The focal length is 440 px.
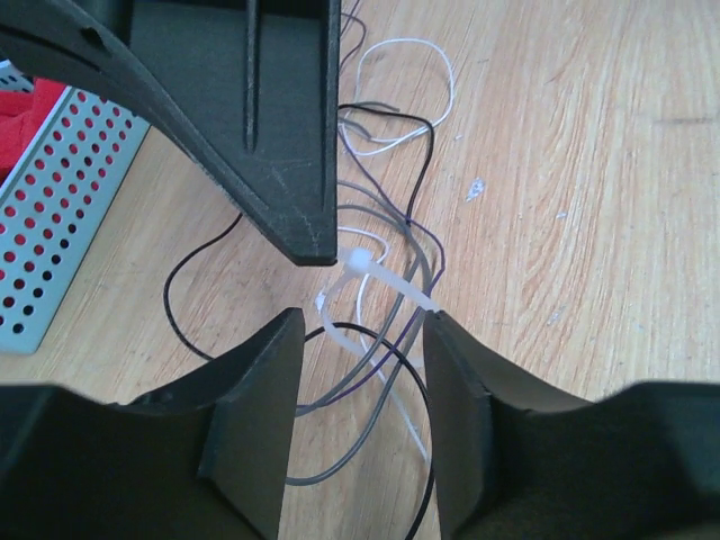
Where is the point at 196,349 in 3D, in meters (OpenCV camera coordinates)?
(-0.107, 0.051, 0.287)

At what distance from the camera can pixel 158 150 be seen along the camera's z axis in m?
0.42

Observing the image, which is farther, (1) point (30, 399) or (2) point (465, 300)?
(2) point (465, 300)

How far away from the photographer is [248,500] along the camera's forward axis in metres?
0.08

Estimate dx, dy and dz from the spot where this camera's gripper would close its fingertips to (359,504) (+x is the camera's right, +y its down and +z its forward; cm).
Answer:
(0.6, 9.2, 5.7)

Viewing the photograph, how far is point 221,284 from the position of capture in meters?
0.31

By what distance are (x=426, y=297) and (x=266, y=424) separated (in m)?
0.16

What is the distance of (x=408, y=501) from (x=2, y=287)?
0.32 meters

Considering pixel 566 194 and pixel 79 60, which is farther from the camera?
pixel 566 194

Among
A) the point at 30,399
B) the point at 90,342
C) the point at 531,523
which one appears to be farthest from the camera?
the point at 90,342

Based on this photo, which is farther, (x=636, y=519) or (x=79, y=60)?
(x=79, y=60)

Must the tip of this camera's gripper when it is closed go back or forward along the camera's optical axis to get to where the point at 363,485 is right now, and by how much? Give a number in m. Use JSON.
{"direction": "forward", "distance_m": 0.061}

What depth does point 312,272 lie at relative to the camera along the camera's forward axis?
283 mm

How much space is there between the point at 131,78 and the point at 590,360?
8.22 inches

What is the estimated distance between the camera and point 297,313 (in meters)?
0.14

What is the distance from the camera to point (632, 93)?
0.856 ft

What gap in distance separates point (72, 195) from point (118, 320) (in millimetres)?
124

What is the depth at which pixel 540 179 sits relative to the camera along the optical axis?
0.26 m

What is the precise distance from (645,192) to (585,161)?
1.46 inches

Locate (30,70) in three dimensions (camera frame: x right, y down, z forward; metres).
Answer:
(-0.108, -0.066, 0.143)

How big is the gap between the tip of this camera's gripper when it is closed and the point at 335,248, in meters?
0.04

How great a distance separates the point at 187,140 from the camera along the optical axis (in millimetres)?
118

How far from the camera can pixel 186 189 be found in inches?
14.81

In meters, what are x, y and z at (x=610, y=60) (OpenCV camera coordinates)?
(0.160, -0.135, 0.279)

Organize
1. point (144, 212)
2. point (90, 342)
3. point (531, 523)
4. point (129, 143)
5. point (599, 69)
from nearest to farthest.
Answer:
point (531, 523), point (599, 69), point (90, 342), point (144, 212), point (129, 143)

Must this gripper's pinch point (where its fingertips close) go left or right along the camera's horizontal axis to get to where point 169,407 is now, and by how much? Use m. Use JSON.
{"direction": "left", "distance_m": 0.022}

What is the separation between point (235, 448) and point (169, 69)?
10.0cm
